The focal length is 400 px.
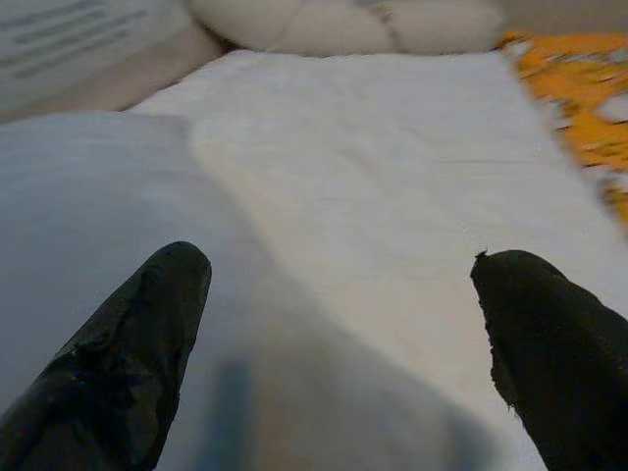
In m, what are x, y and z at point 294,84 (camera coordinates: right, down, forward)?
(-0.032, -0.292, 0.792)

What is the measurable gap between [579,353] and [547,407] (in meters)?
0.014

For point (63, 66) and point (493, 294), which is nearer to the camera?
point (493, 294)

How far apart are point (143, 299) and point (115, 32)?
0.825 metres

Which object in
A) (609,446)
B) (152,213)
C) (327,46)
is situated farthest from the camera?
(327,46)

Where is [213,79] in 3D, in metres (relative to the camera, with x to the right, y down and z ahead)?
(-0.203, -0.317, 0.834)

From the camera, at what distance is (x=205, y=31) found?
0.967 metres

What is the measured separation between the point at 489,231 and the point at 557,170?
17.0 cm

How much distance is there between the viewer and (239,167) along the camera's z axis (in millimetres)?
546

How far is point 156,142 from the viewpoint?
280 mm

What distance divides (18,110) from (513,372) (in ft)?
2.297

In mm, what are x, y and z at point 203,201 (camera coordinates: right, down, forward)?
(-59, -17, 221)

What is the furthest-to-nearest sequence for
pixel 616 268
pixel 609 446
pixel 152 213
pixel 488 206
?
pixel 488 206 → pixel 616 268 → pixel 152 213 → pixel 609 446

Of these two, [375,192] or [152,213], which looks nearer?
[152,213]

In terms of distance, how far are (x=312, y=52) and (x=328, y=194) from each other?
0.593m

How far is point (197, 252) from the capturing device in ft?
0.328

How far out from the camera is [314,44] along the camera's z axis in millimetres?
937

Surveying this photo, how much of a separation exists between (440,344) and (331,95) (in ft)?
1.804

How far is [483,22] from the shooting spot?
901 mm

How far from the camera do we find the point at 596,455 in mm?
63

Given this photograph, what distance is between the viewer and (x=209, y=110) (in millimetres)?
706

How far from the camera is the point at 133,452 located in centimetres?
6.2

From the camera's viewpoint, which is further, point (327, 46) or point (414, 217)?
point (327, 46)
